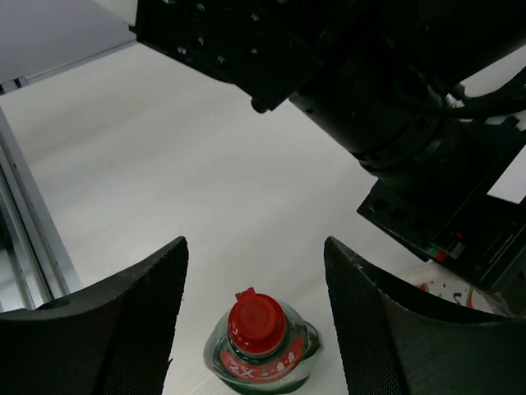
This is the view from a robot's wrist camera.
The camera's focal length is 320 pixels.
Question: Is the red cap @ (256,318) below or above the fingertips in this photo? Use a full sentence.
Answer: The red cap @ (256,318) appears below the fingertips in the photo.

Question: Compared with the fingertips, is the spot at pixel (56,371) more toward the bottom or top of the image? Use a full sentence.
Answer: The spot at pixel (56,371) is closer to the bottom edge than the fingertips.

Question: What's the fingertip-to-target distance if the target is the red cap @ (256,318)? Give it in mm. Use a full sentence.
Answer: Measured at the fingertips, my distance to the red cap @ (256,318) is 44 mm.

